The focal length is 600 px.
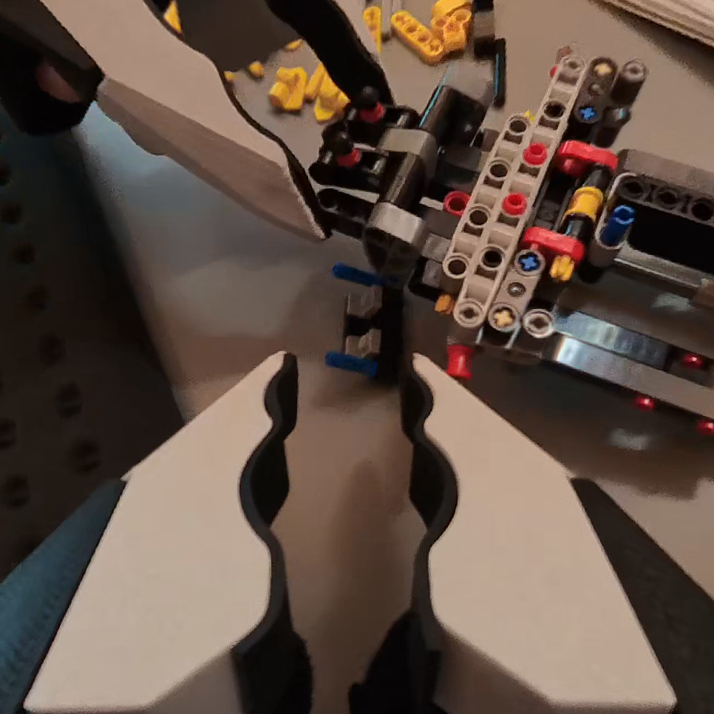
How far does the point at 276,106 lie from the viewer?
0.26 meters

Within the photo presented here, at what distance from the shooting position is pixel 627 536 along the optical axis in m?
0.08

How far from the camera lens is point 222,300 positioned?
22.2cm

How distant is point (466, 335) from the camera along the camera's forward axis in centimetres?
14.5

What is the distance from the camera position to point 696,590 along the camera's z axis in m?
0.07

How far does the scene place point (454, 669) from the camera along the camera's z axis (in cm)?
6.6

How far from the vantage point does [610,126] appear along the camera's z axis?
0.561 feet

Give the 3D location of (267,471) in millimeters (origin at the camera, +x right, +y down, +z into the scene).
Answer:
(-15, 20, 100)

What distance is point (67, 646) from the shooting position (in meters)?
0.07

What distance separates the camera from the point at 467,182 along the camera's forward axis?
0.557 ft

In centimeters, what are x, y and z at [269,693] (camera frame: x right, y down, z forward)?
(-1.1, 4.3, 7.2)

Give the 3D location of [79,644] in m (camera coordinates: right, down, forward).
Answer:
(-0.032, 0.034, 0.066)
